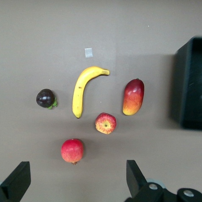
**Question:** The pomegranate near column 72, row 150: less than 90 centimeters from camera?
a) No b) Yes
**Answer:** b

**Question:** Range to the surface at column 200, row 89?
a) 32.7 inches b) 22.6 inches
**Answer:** b

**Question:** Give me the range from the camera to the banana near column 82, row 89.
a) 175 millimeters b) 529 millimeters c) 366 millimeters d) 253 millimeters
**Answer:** b

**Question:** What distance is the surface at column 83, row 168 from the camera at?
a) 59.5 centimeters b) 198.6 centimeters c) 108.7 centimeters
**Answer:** a

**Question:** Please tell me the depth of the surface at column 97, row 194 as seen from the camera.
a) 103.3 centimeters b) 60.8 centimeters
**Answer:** b

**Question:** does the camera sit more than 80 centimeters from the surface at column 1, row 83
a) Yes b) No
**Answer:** b

